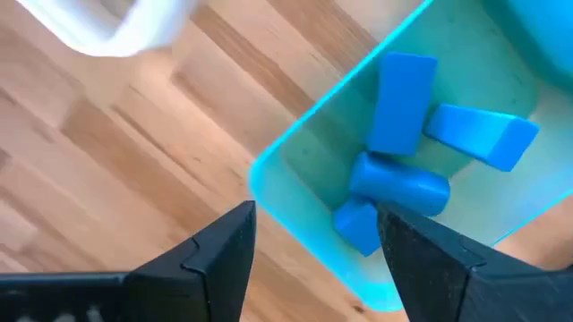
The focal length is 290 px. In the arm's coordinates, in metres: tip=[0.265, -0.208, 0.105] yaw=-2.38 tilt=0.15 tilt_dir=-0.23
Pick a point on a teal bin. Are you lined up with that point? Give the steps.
Teal bin: at (295, 142)
Going straight down, the gripper lands at: (317, 150)
Error right in the picture ~ -0.016 m
Error up in the picture ~ 0.006 m
Picture right, in the arm's axes = (cos(yaw), sin(yaw)) = (cos(-2.38), sin(-2.38)) = (-0.724, -0.690)
Picture up, in the arm's axes = (-sin(yaw), cos(yaw)) = (0.690, -0.724)
Move = error right * picture right + error up * picture up = -0.016 * (-0.724, -0.690) + 0.006 * (0.690, -0.724) = (0.016, 0.007) m
New position = tip + move = (0.265, -0.208) + (0.016, 0.007) = (0.281, -0.201) m
Distance to move = sqrt(0.016**2 + 0.007**2) = 0.017 m
Lined up (within 0.02 m)? 0.017 < 0.02, so yes
